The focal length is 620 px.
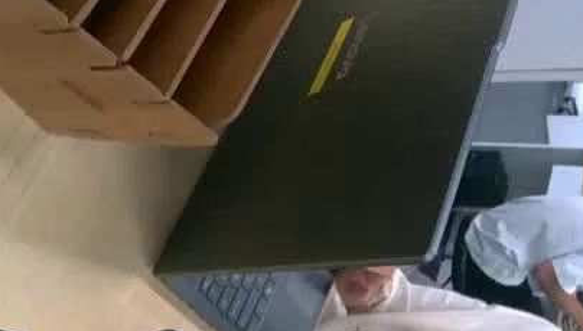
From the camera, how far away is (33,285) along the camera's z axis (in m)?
0.364

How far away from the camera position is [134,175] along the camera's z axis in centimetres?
41.8

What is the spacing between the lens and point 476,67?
1.048 ft

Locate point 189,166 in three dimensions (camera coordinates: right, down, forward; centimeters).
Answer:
(-7.6, 0.2, 45.9)

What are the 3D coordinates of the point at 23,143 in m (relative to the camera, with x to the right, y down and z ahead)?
(-0.154, -0.012, 0.351)

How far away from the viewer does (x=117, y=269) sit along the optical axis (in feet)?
1.358

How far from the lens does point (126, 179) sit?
0.412 meters

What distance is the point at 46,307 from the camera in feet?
1.221

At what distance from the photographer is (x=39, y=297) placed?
1.208 feet

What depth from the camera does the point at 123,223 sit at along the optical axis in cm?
41.4

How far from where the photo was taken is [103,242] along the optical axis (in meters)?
0.402
